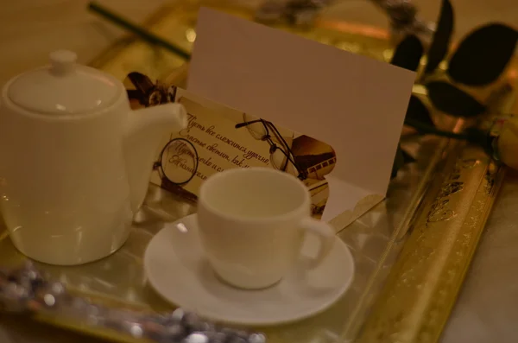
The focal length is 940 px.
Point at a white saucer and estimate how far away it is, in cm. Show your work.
Location: (236, 304)
Opposite edges: (144, 268), (341, 294)
Span in the image = sqrt((341 - 144)**2 + (294 - 268)**2) = 199 px
Physical span ~ 11.4 cm
Distance from the camera = focal length * physical span / span in the image = 940 * 11.4 / 199 = 53.8 cm
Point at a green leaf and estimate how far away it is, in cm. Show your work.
Location: (483, 54)
Opposite edges: (454, 79), (513, 28)
Span in the image = sqrt((513 - 454)**2 + (79 - 28)**2) = 78 px
Physical span ~ 6.1 cm
Distance from the camera = focal length * physical span / span in the image = 940 * 6.1 / 78 = 73.5 cm
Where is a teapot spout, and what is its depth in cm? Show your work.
Location: (148, 143)
Opposite edges: (131, 208), (165, 104)
Span in the image = sqrt((165 - 131)**2 + (208 - 104)**2) = 109 px
Physical span ~ 6.6 cm
Distance from the camera = focal length * physical span / span in the image = 940 * 6.6 / 109 = 56.9 cm
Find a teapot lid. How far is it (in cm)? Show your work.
Location: (64, 87)
Opposite edges: (7, 90), (119, 86)
Span in the image = sqrt((119 - 7)**2 + (90 - 86)**2) = 112 px
Physical span ~ 6.4 cm
Distance from the camera = focal length * physical span / span in the image = 940 * 6.4 / 112 = 53.7 cm
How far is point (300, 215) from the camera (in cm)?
52.3
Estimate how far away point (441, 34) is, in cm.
75.0
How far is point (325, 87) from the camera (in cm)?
65.1
